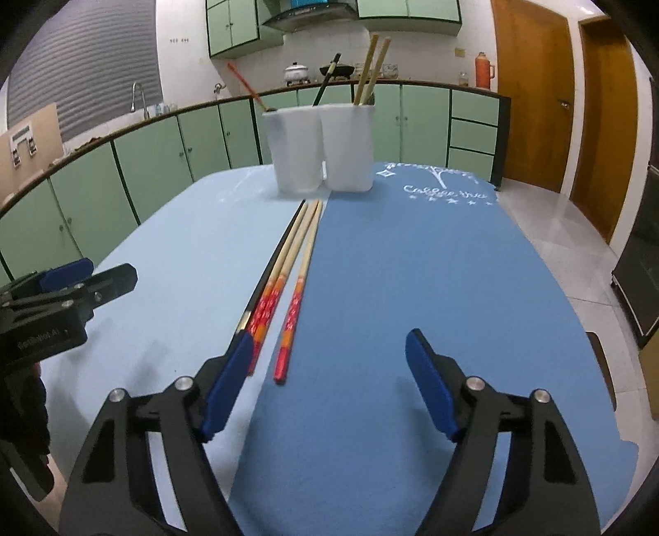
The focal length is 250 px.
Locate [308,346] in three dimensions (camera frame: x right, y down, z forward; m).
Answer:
(-0.014, 0.049, 0.155)

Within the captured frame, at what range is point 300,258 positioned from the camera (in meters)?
0.228

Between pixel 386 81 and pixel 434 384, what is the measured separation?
1975 millimetres

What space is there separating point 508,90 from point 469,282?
8.199 ft

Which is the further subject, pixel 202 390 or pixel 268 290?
pixel 268 290

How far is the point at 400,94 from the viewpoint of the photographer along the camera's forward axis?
144.6 centimetres

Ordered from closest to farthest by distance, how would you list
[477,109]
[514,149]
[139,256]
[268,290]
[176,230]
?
[268,290]
[139,256]
[176,230]
[477,109]
[514,149]

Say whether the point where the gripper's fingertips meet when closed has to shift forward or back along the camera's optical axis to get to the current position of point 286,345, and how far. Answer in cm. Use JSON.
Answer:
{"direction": "forward", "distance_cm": 2.2}

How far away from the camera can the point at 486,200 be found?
0.308m

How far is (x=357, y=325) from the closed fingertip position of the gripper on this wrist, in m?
0.040

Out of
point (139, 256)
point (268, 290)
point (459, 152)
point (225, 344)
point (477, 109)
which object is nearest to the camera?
point (225, 344)

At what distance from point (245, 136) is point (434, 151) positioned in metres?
1.575

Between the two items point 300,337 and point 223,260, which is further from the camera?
point 223,260

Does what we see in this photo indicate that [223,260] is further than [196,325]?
Yes

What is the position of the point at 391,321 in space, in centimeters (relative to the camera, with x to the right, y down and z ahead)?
(4.2, 3.5, 16.5)

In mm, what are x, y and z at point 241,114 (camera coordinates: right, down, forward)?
(-763, -1336, 1776)

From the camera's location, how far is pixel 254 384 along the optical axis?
0.134m

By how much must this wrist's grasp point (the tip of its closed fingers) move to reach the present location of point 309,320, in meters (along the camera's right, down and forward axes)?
(-0.015, -0.002, 0.042)

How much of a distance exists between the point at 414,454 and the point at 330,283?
0.138 meters

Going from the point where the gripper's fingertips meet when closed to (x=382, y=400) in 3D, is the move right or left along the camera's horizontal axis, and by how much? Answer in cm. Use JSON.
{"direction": "right", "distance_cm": 2.7}

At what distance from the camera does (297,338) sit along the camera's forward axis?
0.160 m

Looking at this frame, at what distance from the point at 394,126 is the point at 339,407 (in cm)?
195.4

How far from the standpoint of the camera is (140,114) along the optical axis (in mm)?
1255

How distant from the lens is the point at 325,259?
225mm

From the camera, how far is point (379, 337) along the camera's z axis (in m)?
0.156

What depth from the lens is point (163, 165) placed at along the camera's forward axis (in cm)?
122.1

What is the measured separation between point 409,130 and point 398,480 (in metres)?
1.981
